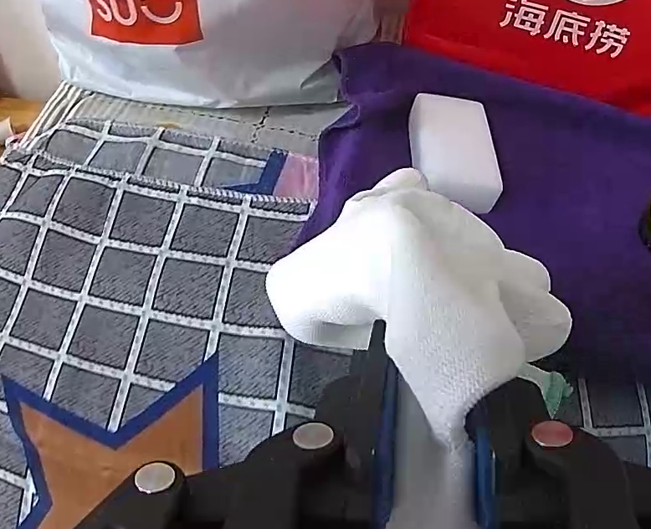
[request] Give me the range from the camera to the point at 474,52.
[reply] about 34.7 cm
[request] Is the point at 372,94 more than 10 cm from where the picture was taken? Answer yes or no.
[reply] yes
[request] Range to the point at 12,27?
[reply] about 51.7 cm
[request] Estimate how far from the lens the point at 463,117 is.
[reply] about 32.6 cm
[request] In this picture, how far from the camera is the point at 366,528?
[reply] about 7.0 cm
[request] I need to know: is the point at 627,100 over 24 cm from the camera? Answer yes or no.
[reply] yes
